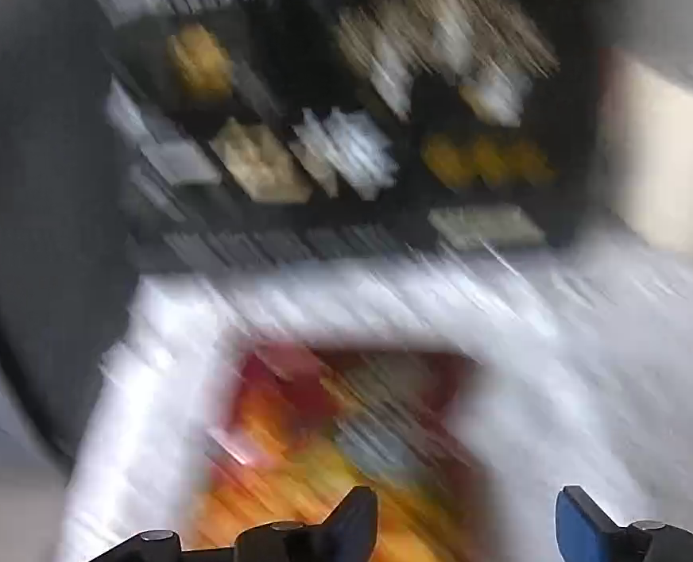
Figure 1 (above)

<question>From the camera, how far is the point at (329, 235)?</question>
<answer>28.1 centimeters</answer>
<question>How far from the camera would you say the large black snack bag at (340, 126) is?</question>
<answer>26.6 centimeters</answer>
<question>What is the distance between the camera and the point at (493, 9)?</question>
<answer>24.5 centimeters</answer>
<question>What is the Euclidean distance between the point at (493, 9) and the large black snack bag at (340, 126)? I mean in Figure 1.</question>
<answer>8.8 centimeters</answer>
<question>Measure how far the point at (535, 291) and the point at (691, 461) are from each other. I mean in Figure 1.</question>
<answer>10.7 centimeters</answer>
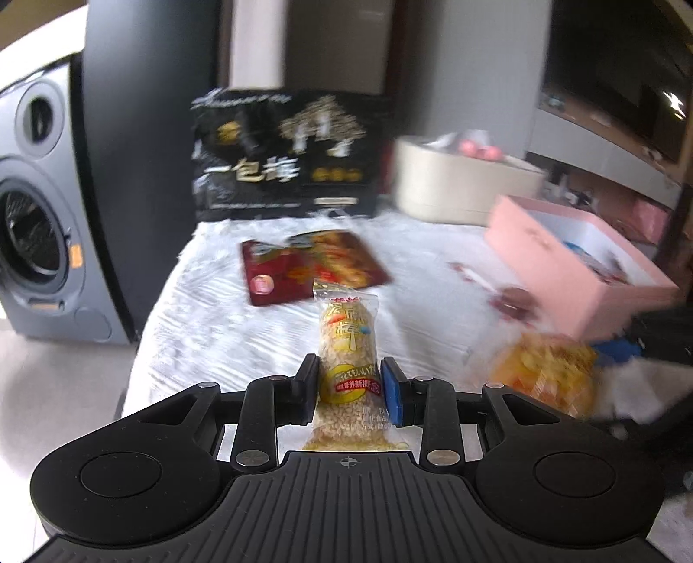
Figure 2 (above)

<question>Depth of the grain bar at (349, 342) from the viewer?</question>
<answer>14.5 centimeters</answer>
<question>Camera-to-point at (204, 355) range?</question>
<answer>20.4 centimeters</answer>
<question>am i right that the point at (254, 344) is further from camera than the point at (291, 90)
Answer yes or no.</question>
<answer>No</answer>
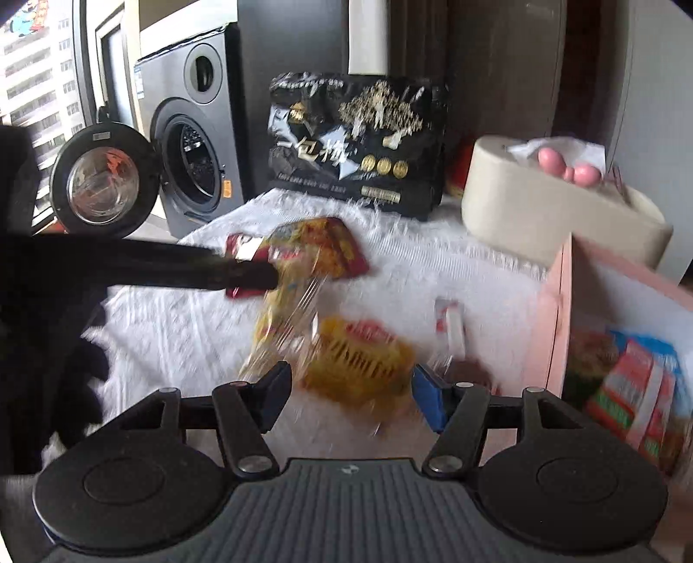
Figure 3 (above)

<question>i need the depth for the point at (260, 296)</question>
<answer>25.9 centimeters</answer>
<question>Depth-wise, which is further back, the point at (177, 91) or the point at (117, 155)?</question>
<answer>The point at (117, 155)</answer>
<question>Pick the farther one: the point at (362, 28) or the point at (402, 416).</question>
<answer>The point at (362, 28)</answer>
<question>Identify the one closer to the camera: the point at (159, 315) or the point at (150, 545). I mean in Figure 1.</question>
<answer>The point at (150, 545)</answer>
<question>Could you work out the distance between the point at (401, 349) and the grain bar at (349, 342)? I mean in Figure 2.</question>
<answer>9.5 centimeters</answer>
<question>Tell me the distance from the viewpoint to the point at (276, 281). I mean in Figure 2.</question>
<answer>26.7 centimeters</answer>
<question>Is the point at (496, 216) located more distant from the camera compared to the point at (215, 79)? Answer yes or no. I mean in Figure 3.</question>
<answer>No</answer>
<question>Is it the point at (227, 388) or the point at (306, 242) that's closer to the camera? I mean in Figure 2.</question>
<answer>The point at (227, 388)</answer>
